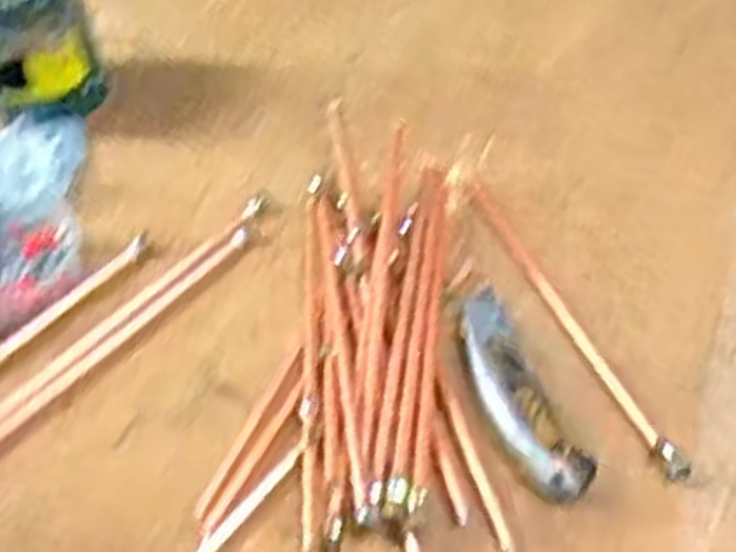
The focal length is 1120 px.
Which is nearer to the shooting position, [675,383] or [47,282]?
[675,383]

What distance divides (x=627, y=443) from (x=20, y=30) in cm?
57.8

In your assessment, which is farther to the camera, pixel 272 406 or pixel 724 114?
pixel 724 114

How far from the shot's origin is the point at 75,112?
0.971 meters

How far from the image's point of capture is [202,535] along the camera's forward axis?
669 millimetres

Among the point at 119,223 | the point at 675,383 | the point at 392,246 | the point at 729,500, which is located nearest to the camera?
the point at 729,500

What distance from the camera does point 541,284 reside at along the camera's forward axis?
2.524ft

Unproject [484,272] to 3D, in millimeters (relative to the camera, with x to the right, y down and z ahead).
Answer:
(82, -2, 783)

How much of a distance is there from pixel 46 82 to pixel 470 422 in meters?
0.479

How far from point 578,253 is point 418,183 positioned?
134mm

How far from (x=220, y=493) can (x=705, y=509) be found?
0.941ft

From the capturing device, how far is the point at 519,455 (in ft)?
2.192

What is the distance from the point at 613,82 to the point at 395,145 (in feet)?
0.688

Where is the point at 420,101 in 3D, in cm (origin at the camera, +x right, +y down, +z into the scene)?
(4.4, -14.7, 94.1)

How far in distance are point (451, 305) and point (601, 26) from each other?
1.169ft

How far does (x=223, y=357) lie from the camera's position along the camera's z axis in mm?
772

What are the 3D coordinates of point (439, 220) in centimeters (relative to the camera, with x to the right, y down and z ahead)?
(5.2, -4.1, 81.9)

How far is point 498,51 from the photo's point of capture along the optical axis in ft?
3.133

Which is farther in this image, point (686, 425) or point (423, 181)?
point (423, 181)

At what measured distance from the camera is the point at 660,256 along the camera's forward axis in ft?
2.561

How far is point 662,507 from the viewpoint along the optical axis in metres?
0.647

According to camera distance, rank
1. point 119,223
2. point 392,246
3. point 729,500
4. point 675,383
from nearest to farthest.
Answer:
point 729,500, point 675,383, point 392,246, point 119,223

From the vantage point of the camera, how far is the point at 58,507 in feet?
2.268
